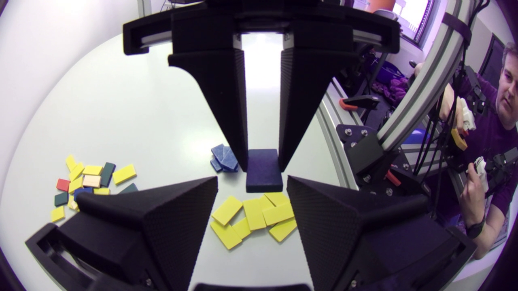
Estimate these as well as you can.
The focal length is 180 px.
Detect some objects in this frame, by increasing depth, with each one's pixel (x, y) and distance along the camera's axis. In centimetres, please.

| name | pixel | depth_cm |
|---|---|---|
| yellow block | [226, 234] | 20.3 |
| yellow block | [242, 228] | 21.1 |
| yellow block | [281, 230] | 21.3 |
| yellow block | [272, 216] | 22.0 |
| yellow block | [253, 210] | 22.3 |
| yellow block | [232, 205] | 22.7 |
| yellow block | [128, 172] | 23.5 |
| yellow block | [266, 204] | 23.5 |
| yellow block | [278, 199] | 24.1 |
| blue block | [217, 151] | 27.6 |

